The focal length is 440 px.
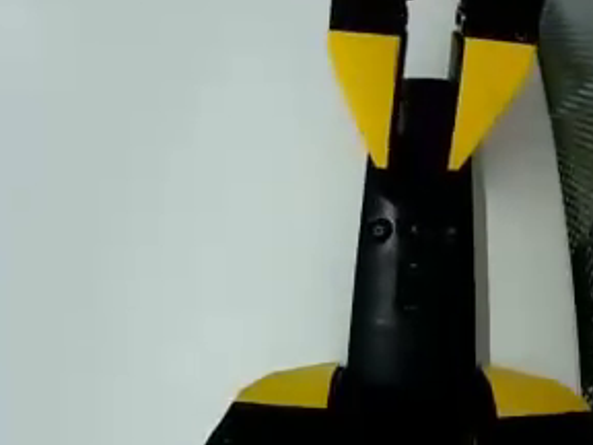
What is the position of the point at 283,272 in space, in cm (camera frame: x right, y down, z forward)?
(-0.5, 1.8, 15.5)

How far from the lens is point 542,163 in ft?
0.478

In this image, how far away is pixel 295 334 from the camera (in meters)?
0.145

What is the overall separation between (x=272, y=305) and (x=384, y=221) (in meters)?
0.049

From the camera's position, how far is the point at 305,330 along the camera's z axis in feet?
0.473

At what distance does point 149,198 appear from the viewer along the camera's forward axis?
7.31 inches

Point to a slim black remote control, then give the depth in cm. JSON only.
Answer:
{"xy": [404, 314], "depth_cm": 12.6}

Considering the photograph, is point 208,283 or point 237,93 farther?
point 237,93

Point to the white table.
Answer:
(44,240)

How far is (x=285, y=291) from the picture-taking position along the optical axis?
152mm

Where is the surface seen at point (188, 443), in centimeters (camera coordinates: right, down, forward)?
(-4.2, 7.7, 13.7)

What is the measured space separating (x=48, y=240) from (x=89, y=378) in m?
0.073

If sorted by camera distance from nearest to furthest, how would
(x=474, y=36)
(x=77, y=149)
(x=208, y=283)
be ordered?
(x=474, y=36) < (x=208, y=283) < (x=77, y=149)

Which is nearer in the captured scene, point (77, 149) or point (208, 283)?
point (208, 283)

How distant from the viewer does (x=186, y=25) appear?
0.239 meters

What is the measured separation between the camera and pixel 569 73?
0.177 meters

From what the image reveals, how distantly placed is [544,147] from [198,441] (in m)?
0.170

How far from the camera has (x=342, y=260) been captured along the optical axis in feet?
0.497

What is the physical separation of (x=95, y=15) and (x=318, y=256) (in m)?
0.262
